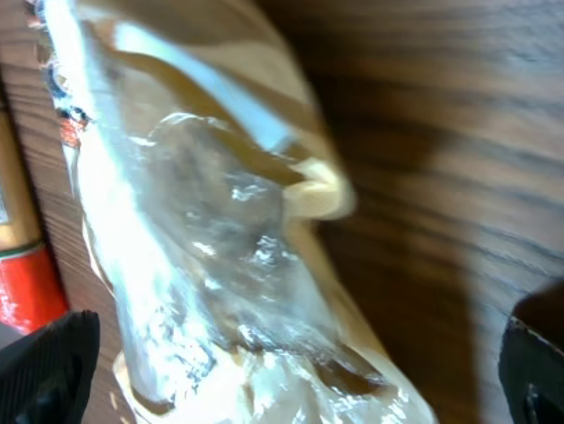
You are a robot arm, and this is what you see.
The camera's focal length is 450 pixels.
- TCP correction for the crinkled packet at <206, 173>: Left by 2.1 cm and up by 2.9 cm.
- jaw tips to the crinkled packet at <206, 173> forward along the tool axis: 2.1 cm.
